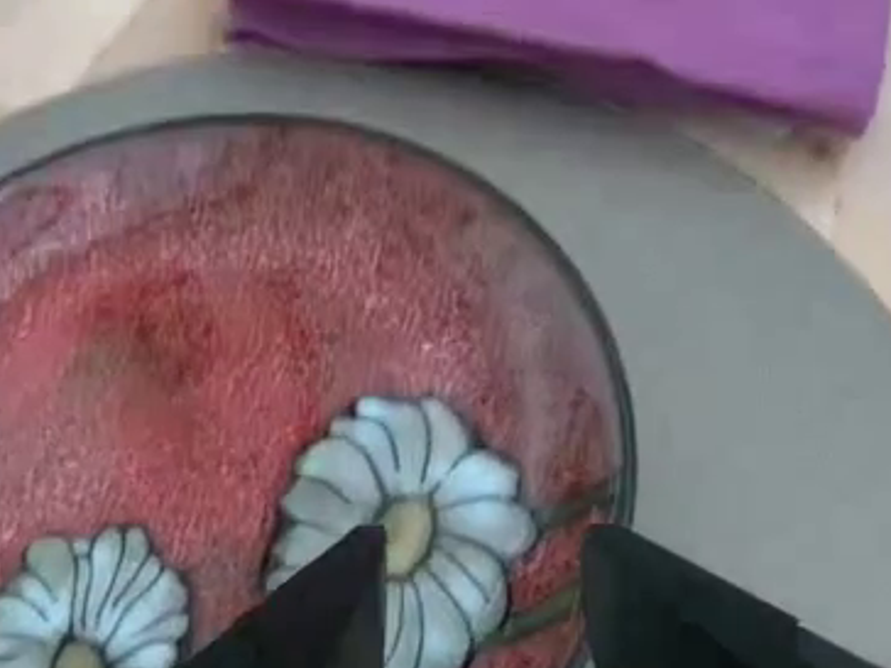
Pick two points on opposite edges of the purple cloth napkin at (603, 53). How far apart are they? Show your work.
Physical size ≈ 18.7 cm
Opposite edges: (319, 53), (882, 53)
Size in the image = 882 − 319 = 563 px
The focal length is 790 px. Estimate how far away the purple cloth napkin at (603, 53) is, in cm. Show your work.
Depth = focal length × physical size ÷ size in the image = 790 × 18.7 ÷ 563 = 26.2 cm
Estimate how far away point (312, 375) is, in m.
0.210
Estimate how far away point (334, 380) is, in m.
0.208
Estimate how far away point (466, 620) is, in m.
0.174
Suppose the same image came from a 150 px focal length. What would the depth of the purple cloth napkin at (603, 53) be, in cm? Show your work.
Depth = focal length × physical size ÷ size in the image = 150 × 18.7 ÷ 563 = 5.0 cm
